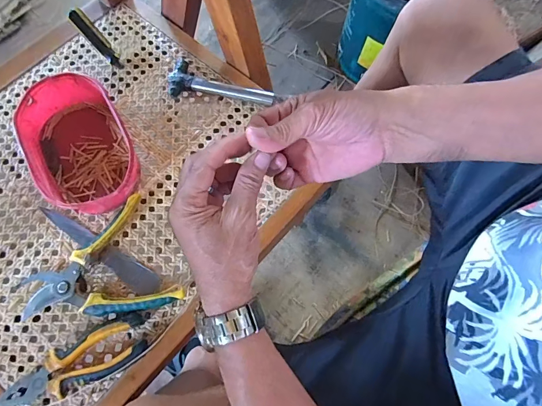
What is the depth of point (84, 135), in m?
0.440
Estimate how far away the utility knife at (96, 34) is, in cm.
52.9
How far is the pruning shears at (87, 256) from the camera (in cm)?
42.1
